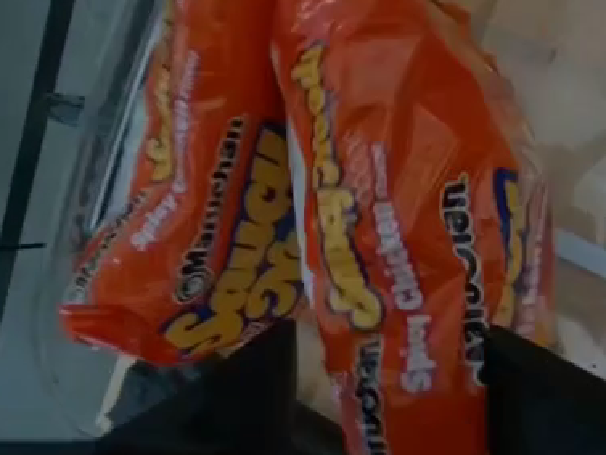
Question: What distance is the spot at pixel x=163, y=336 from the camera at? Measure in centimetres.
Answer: I'd estimate 12.9 centimetres.

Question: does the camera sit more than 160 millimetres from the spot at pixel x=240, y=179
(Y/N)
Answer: N

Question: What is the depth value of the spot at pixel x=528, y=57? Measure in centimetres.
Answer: I'd say 18.6 centimetres.

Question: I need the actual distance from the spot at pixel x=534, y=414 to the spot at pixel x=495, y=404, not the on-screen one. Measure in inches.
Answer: Estimated: 0.5 inches.

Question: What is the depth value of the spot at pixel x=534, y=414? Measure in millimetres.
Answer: Somewhere near 75 millimetres.

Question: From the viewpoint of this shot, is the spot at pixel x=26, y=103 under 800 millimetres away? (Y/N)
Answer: N

